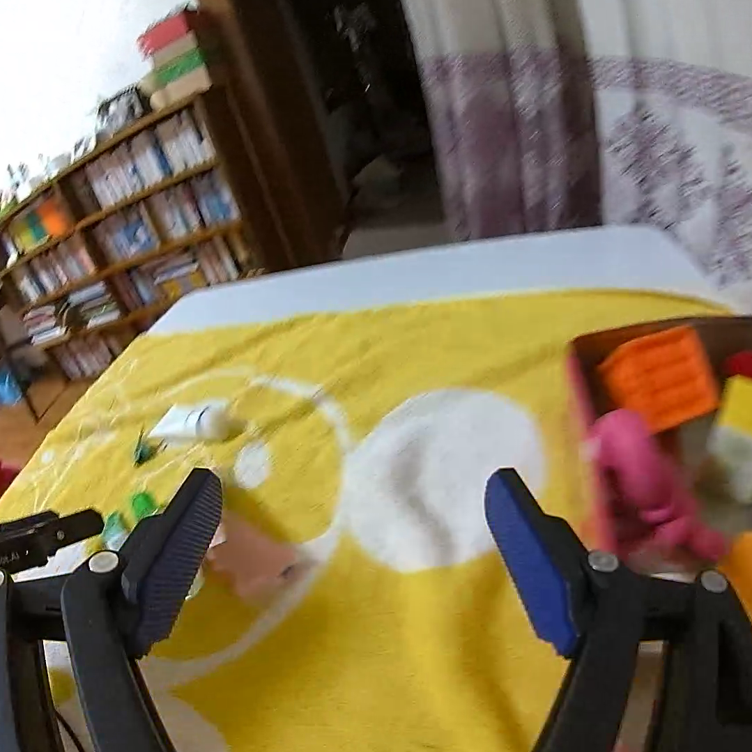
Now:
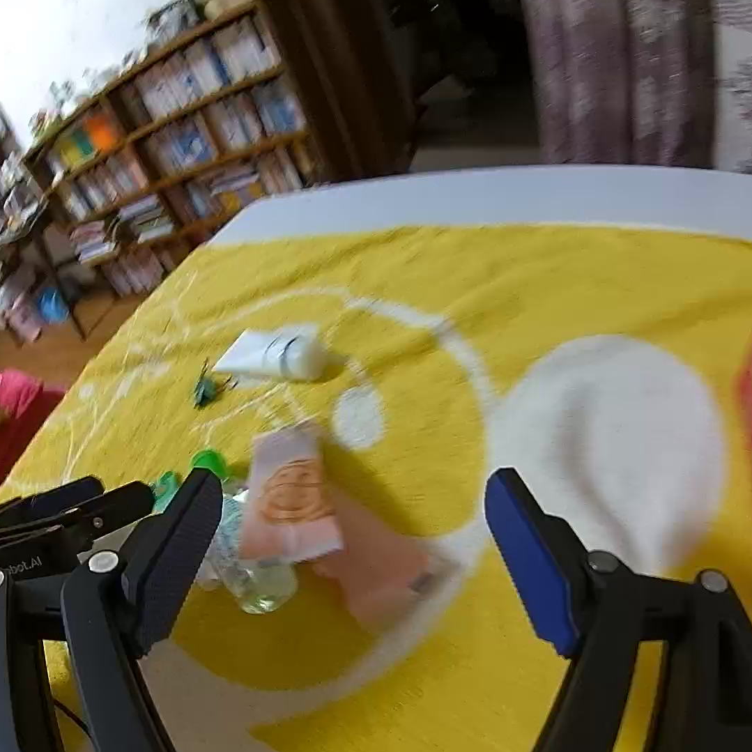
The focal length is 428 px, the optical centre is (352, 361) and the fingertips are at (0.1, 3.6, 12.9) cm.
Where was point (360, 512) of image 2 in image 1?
[249, 529]
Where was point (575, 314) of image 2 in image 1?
[425, 374]
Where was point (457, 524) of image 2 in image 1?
[317, 533]
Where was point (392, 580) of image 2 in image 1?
[268, 572]
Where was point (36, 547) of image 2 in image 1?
[18, 545]
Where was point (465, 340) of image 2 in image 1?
[335, 402]
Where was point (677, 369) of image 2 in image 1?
[506, 407]
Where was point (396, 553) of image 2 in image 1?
[273, 554]
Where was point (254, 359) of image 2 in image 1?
[178, 426]
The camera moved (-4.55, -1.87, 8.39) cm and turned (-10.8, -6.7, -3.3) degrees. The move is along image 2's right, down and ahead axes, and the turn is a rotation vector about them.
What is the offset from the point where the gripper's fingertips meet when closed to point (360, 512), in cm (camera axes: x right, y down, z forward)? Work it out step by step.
Match in image 1: (249, 529)
Lens distortion: too large to triangulate
Depth by eye ~ 19.8 cm
Right of the camera ~ 0.4 cm
Down from the camera ~ 7.3 cm
Offset = (right, down, depth) - fingertips = (0.4, 7.3, 19.8) - (0.1, 3.6, 12.9) = (0.3, 3.7, 6.9) cm
Would closing now pinch that exact spot? no
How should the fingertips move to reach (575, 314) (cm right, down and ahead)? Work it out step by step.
Match in image 1: (425, 374)
Lens distortion: too large to triangulate
Depth by eye ~ 25.5 cm
Right of the camera ~ 14.8 cm
Down from the camera ~ -3.1 cm
Offset = (right, down, depth) - fingertips = (14.8, -3.1, 25.5) - (0.1, 3.6, 12.9) = (14.7, -6.7, 12.6) cm
Would closing now pinch that exact spot? no
